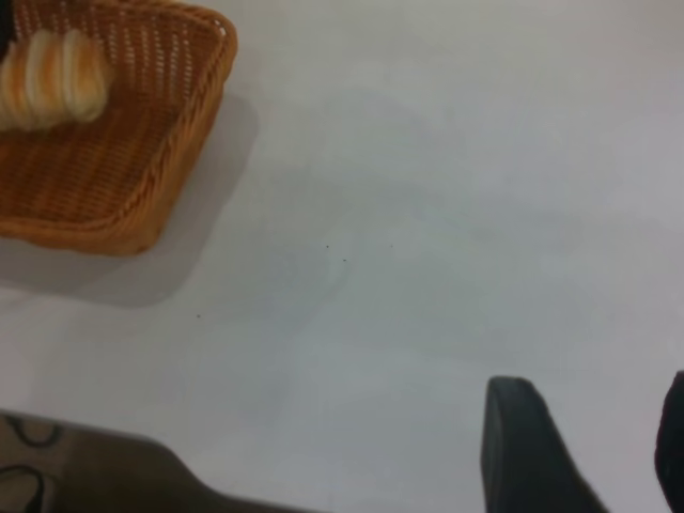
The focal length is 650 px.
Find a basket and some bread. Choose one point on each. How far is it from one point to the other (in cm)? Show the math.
Basket: at (93, 187), depth ≈ 48.7 cm
Bread: at (56, 77), depth ≈ 46.9 cm
Difference in the image plane ≈ 7.9 cm
Depth difference = 48.7 − 46.9 = 1.8 cm
Distance = √(difference in the image plane² + depth difference²) = √(7.9² + 1.8²) = 8.1 cm
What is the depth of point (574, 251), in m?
0.470
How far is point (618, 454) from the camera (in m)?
0.404
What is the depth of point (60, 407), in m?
0.420
